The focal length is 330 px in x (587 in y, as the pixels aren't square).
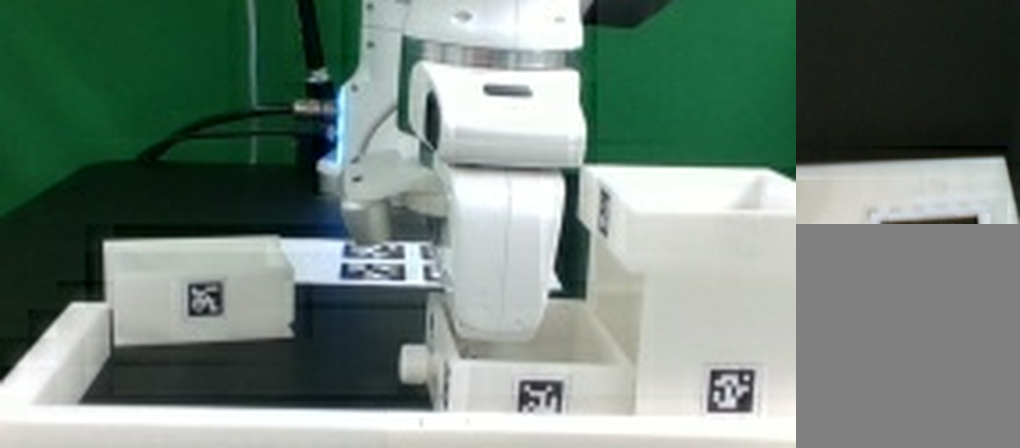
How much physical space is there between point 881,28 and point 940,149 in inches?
0.92

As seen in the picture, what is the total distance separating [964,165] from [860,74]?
0.030 metres

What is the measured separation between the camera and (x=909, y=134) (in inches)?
3.55

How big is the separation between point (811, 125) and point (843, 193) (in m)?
0.014

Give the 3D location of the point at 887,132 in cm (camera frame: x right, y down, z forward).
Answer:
(-0.5, 0.3, 9.1)

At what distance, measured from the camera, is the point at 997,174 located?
0.087 m

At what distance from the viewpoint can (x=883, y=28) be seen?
3.41 inches

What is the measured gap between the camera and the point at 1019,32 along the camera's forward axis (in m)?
0.083

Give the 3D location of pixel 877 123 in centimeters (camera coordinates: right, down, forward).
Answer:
(-0.8, 0.2, 9.1)

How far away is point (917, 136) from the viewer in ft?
0.295

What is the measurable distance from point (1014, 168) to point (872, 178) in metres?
0.038

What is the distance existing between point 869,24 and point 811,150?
2.5cm

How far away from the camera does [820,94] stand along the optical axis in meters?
0.091

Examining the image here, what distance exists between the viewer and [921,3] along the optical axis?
0.277ft

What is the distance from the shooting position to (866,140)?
92 millimetres

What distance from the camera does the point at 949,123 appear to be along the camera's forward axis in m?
0.088

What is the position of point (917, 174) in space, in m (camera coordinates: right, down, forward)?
(0.003, 0.009, 0.090)
